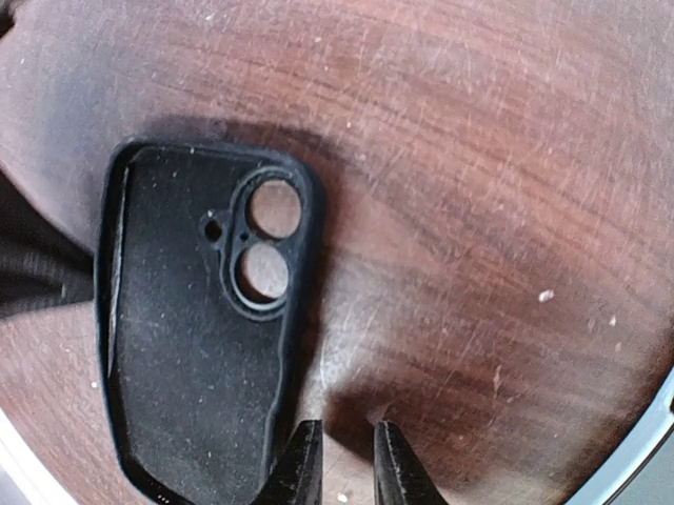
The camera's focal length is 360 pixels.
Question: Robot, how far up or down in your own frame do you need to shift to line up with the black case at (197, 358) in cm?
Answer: 1.2 centimetres up

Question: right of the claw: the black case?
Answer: nope

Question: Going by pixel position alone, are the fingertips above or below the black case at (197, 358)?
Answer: below

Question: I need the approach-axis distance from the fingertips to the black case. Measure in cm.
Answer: about 2.0 centimetres

